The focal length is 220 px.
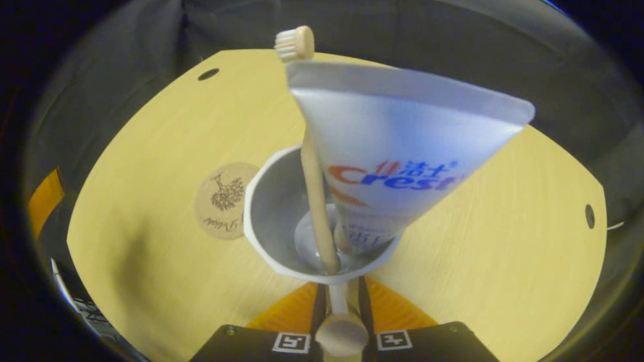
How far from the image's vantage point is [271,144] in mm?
246

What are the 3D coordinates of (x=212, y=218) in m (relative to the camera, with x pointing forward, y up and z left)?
(0.201, -0.041, 0.115)

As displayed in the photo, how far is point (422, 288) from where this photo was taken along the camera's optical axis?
0.140 meters

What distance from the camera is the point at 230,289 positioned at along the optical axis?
15.7cm

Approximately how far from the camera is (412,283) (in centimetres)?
14.4

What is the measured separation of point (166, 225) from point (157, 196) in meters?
0.057

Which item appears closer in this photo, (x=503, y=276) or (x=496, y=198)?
(x=503, y=276)

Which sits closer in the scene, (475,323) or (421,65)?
(475,323)

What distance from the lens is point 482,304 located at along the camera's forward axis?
0.117 m

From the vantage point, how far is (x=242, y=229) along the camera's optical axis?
19.1 cm

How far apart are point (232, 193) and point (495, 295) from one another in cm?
28.8

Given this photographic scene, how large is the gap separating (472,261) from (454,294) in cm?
3.9

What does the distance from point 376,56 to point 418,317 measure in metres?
0.498

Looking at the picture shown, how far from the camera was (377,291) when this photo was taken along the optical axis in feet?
0.358

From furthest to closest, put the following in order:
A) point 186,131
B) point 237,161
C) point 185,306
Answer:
point 186,131 > point 237,161 > point 185,306

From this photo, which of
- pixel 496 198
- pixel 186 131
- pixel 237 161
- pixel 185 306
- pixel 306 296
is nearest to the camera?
pixel 306 296

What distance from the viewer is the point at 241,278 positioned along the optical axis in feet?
0.534

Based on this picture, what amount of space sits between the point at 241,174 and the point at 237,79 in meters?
0.276

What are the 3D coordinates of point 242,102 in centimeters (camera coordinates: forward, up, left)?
(30.8, 14.5, 12.6)

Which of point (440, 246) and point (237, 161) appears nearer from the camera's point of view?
point (440, 246)

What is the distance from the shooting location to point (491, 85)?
276 millimetres

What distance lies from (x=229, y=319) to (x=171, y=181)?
0.207 metres

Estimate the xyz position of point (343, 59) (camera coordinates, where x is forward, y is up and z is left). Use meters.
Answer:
(0.370, 0.279, -0.039)
